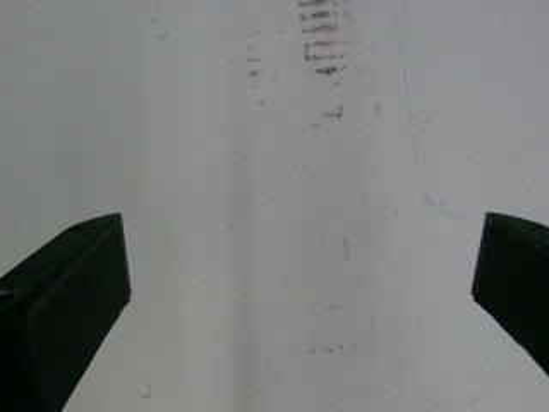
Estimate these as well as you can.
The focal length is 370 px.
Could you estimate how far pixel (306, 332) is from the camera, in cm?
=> 24.9
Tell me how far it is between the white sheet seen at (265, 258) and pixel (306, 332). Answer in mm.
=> 56
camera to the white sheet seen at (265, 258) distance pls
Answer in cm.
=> 25.1
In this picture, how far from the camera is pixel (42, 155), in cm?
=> 23.5
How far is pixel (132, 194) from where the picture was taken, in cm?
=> 24.2
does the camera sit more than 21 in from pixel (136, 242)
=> No.
